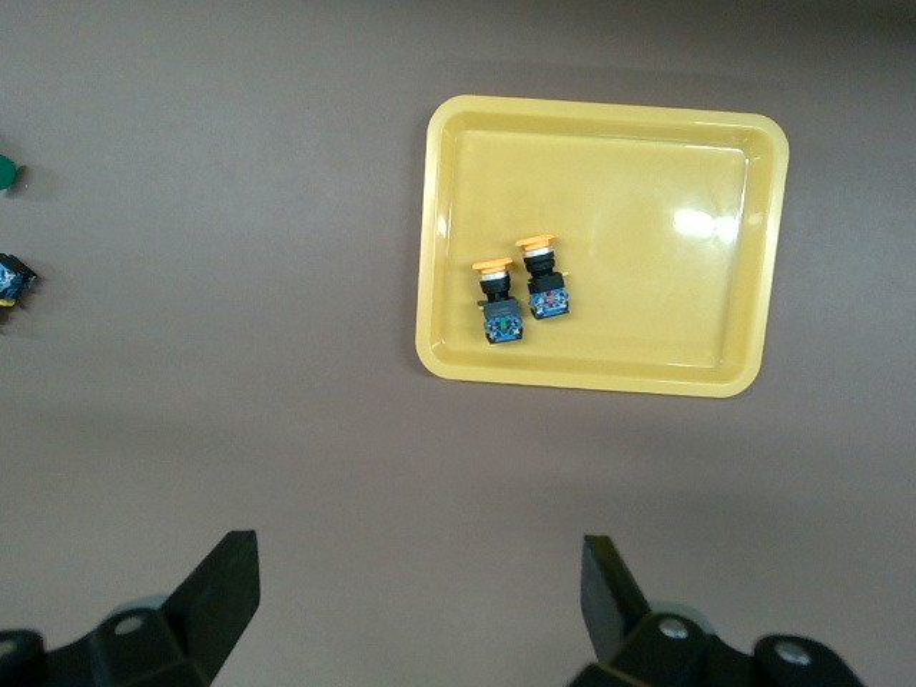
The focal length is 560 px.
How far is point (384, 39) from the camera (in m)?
0.528
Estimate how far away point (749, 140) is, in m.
0.513
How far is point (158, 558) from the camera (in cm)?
60.4
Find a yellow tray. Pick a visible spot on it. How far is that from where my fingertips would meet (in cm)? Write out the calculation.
Where the fingertips would meet: at (425, 547), depth ~ 16.4 cm
Yellow tray: at (660, 199), depth ~ 53.8 cm
Ahead = object depth - fingertip depth = 53.8 - 16.4 = 37.4 cm
Right of the fingertips ~ 20.5 cm
Down from the fingertips ~ -20.2 cm
Total distance = sqrt(ahead**2 + right**2 + down**2) = sqrt(37.4**2 + 20.5**2 + (-20.2)**2) = 47.2 cm
